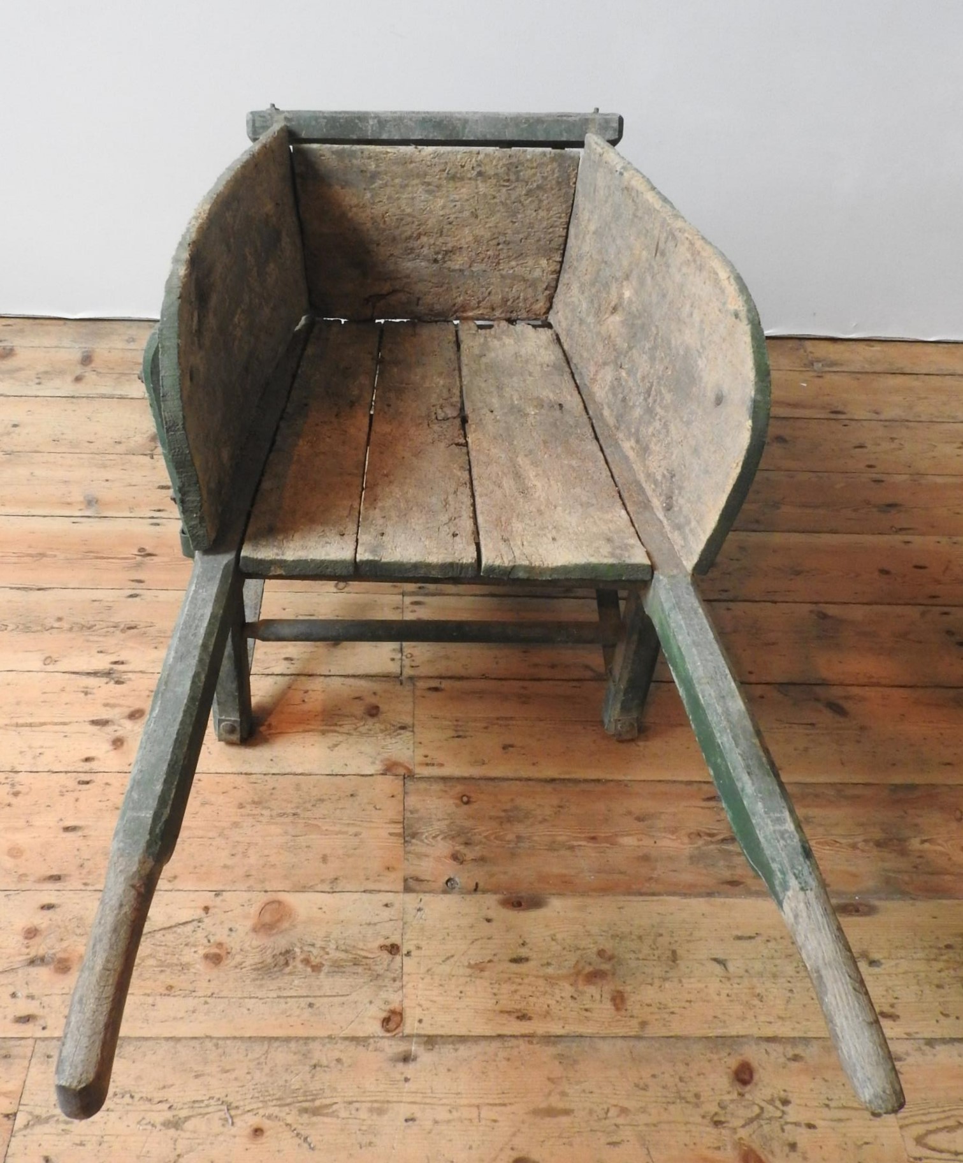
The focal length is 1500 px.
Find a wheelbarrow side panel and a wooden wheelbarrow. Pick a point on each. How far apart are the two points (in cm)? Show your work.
Wheelbarrow side panel: pixel (662, 356), depth ≈ 143.5 cm
Wooden wheelbarrow: pixel (455, 463), depth ≈ 147.0 cm
Offset across the image ≈ 22.2 cm
Depth offset = 147.0 - 143.5 = 3.5 cm
Total distance = √(offset across the image² + depth offset²) = √(22.2² + 3.5²) = 22.5 cm
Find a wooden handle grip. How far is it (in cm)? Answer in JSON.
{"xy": [102, 989], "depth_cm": 105.5}
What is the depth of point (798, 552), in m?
2.00
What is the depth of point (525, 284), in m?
1.76
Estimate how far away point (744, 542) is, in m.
2.00
